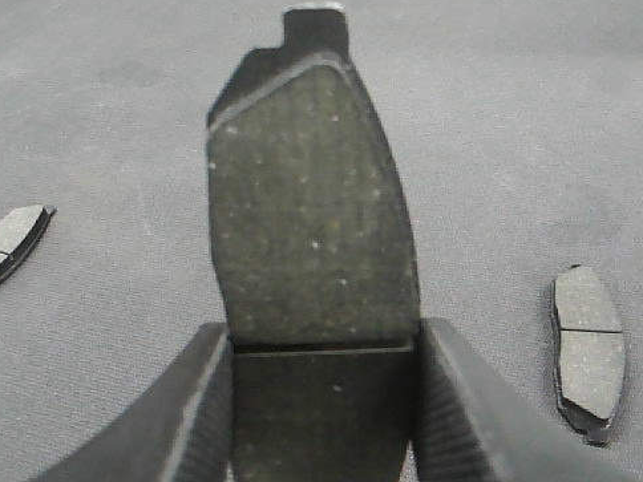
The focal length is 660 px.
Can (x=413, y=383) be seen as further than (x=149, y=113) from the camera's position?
No

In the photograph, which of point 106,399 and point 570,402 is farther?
point 106,399

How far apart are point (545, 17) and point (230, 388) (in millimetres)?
618

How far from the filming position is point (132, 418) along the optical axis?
0.091 m

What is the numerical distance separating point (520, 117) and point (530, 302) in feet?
0.623

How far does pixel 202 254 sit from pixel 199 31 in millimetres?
330

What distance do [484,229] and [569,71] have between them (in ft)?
0.697

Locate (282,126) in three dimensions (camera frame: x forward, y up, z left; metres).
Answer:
(0.106, 0.019, 0.006)

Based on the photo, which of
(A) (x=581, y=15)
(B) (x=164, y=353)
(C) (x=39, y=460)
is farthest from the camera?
(A) (x=581, y=15)

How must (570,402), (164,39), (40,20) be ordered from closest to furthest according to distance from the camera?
(570,402) → (164,39) → (40,20)

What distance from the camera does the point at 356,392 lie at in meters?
0.120

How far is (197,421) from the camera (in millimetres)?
93

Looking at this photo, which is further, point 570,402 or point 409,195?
point 409,195

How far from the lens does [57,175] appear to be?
1.768ft

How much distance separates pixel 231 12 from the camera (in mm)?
711

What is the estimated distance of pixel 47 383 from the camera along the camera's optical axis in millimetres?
403

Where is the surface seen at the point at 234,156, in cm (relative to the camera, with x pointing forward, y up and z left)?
(10.7, 1.4, 1.4)

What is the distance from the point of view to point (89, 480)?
7.5 cm

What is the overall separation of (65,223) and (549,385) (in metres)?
0.356

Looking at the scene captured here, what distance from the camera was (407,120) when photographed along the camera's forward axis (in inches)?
21.37

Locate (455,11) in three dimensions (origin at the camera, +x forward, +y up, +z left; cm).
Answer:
(66.3, 23.6, -13.7)

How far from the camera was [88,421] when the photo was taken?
38.1 centimetres

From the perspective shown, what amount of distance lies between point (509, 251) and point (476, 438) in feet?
1.186
